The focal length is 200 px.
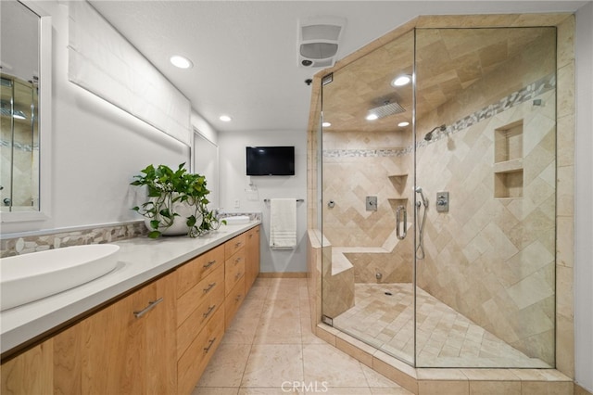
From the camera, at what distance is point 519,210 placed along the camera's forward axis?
4.72 ft

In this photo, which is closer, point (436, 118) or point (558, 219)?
point (558, 219)

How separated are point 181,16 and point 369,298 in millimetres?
2699

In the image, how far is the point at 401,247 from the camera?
247 cm

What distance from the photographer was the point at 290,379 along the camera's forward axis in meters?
1.25

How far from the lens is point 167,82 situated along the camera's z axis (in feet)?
5.67

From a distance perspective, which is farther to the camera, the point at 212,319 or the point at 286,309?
the point at 286,309

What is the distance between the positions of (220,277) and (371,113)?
223 centimetres

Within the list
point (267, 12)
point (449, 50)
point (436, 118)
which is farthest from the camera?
point (436, 118)

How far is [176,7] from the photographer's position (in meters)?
1.10

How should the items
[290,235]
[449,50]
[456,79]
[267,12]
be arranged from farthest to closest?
[290,235] → [456,79] → [449,50] → [267,12]

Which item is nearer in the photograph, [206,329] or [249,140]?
[206,329]

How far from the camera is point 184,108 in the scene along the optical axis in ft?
6.56

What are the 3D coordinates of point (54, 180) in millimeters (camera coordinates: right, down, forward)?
(-1144, -81, 960)

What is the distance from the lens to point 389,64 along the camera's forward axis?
1.56 m

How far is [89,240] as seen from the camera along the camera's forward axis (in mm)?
1104

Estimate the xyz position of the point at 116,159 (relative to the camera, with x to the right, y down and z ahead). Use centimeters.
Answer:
(-115, -24, 129)

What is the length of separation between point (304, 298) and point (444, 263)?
149 cm

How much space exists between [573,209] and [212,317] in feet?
7.21

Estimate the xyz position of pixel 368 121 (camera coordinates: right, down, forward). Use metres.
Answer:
(0.88, -0.92, 2.48)

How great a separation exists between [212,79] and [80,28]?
0.81 m

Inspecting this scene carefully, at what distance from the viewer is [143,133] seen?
1524 millimetres

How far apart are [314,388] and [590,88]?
2.24 metres
